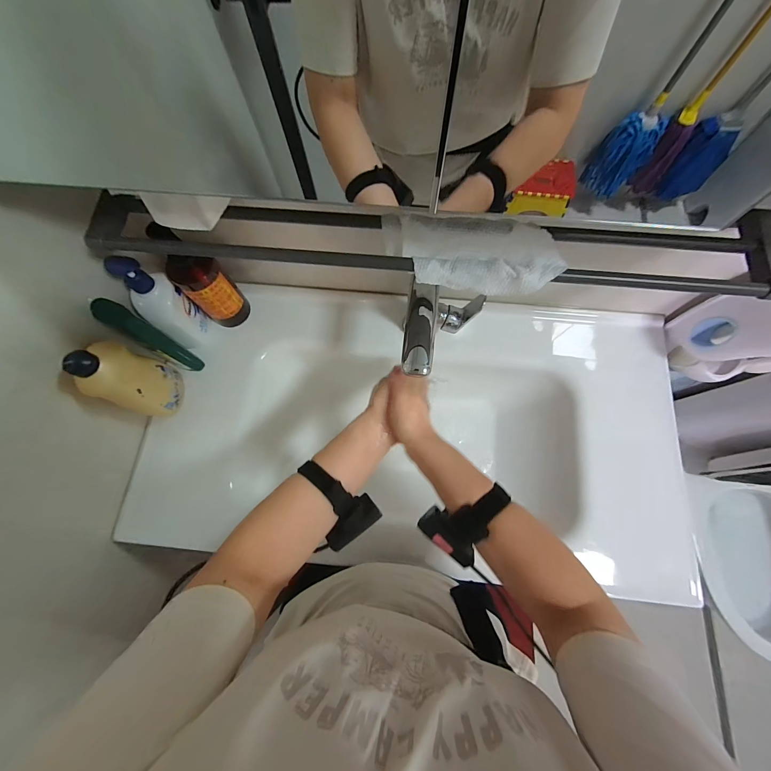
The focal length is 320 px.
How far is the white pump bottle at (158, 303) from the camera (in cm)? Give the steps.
Endpoints: (112, 255), (204, 346)
Real size ≈ 20.9 cm
Size in the image = sqrt((204 - 112)^2 + (346 - 255)^2) = 129 px
Distance from the camera = focal length * real size / size in the image = 320 * 20.9 / 129 = 51.8 cm
